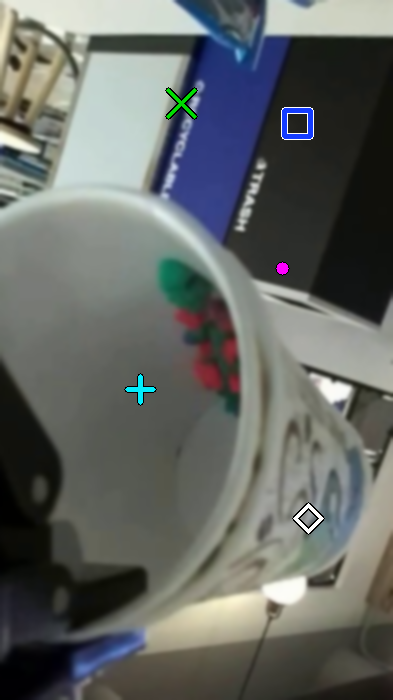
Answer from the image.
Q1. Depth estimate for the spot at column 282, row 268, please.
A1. 2134 mm

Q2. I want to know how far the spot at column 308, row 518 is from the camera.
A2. 173 mm

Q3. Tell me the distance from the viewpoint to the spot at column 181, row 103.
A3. 2625 mm

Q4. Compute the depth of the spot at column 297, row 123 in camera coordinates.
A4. 2246 mm

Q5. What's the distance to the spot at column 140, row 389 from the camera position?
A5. 221 mm

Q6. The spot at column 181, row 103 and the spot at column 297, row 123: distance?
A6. 524 mm

